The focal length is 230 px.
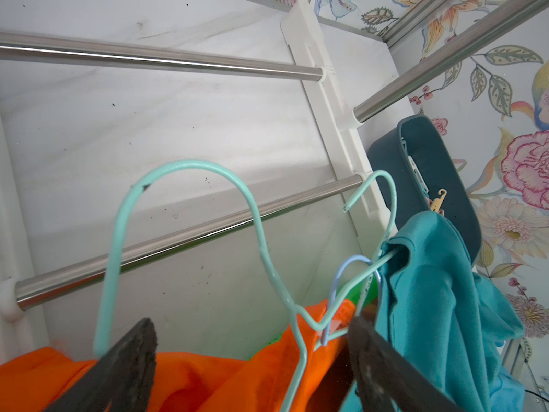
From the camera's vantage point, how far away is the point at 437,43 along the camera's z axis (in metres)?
0.60

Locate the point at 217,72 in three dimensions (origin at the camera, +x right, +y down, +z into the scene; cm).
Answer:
(-6.5, -14.0, 25.2)

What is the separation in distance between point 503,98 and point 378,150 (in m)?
0.37

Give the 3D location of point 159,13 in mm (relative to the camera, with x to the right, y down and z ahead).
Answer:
(-131, -205, 246)

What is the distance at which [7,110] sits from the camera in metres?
0.15

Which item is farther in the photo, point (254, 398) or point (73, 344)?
point (73, 344)

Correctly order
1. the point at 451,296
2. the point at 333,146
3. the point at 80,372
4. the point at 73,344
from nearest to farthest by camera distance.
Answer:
the point at 80,372 → the point at 73,344 → the point at 451,296 → the point at 333,146

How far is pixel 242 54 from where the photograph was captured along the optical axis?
0.31m

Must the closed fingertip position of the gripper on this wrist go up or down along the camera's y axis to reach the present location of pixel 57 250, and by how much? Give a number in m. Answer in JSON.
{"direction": "up", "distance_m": 0.018}

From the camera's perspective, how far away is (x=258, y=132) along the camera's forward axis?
28.9 centimetres

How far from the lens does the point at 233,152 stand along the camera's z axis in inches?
10.26

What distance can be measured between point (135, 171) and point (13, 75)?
109 mm

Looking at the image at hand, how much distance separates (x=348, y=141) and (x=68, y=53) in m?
0.32

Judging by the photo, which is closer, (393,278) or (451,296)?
(393,278)

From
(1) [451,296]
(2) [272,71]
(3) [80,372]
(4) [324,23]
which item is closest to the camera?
(3) [80,372]

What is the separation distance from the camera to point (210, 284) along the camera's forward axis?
21.4 cm

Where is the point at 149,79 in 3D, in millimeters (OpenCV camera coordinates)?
(-128, -121, 222)

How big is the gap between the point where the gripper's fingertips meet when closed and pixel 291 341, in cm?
3.1

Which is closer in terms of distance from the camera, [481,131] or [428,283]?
[428,283]

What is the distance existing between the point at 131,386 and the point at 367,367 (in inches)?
3.21

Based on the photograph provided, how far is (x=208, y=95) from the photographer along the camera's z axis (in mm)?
258

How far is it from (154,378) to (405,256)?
6.44 inches

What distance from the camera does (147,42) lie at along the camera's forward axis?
0.23 metres

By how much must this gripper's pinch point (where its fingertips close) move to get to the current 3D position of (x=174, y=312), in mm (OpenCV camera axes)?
(-77, 36, 96)

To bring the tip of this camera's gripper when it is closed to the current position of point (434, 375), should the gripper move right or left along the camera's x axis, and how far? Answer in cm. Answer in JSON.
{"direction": "right", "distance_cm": 11.3}

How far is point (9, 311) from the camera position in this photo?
113 millimetres

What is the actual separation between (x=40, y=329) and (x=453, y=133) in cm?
79.6
